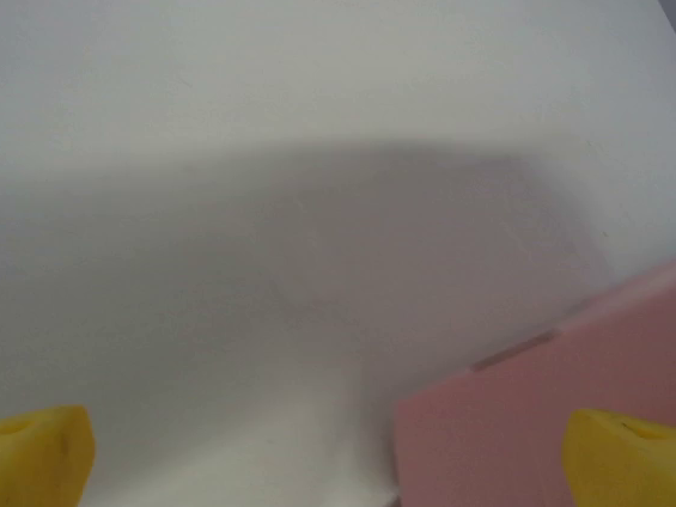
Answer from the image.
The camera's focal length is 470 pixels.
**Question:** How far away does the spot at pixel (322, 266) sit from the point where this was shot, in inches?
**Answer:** 7.0

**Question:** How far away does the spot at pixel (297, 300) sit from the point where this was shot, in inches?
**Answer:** 6.6

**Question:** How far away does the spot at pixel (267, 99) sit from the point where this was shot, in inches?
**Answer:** 7.4

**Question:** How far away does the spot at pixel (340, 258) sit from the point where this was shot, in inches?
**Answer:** 7.2

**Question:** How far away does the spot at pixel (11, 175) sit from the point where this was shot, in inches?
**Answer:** 5.0

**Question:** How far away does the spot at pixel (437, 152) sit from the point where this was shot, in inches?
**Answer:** 9.4

